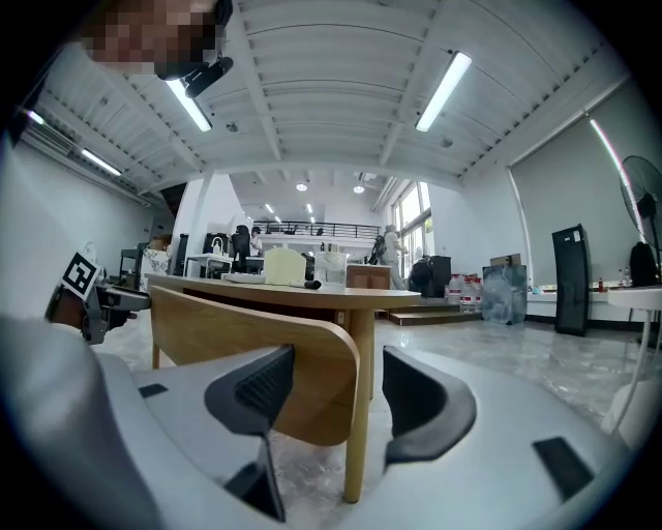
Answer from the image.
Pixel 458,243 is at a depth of 2.99 m.
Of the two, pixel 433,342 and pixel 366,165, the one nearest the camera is pixel 433,342.
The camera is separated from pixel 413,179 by 2.80 m.
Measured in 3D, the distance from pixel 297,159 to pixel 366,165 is 1.32 m.
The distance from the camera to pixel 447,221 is 3.35 m.
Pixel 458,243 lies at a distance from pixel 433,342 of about 2.94 m.
